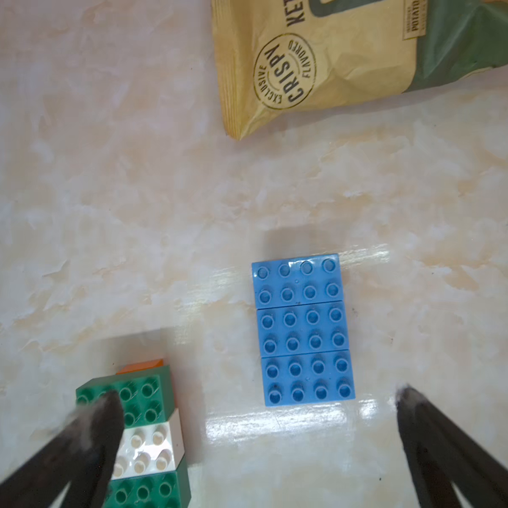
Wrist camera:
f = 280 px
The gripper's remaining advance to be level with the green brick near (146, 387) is 7.9 cm.
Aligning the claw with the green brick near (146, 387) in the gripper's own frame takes 8.0 cm to the left and 8.8 cm down.
